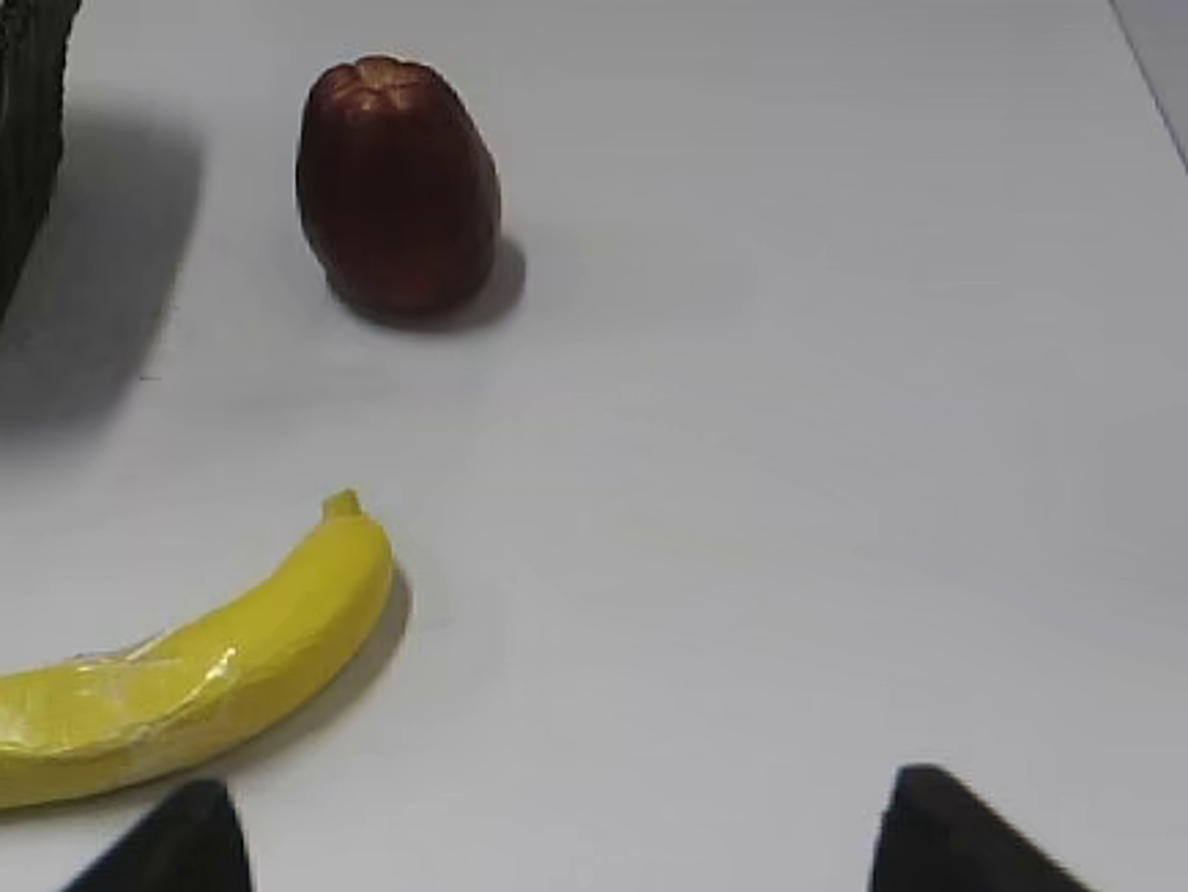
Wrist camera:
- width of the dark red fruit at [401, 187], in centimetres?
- About 7.1 centimetres.
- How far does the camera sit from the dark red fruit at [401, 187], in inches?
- About 18.0 inches.
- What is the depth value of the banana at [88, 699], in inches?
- About 14.2 inches.
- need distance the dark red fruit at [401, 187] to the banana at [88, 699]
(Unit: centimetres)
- About 20.6 centimetres.
